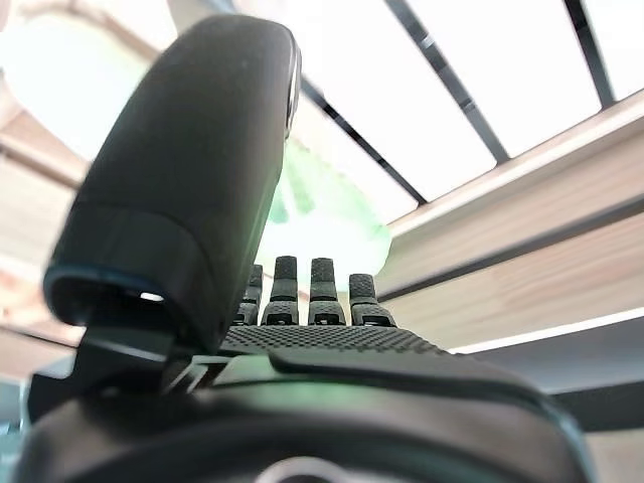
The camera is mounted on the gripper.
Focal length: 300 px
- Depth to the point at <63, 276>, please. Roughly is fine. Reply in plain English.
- The estimated depth of the point at <63, 276> from the camera is 2 in.
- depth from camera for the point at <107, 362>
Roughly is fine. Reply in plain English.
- The distance from the camera to the point at <107, 362> comes out to 2 in.
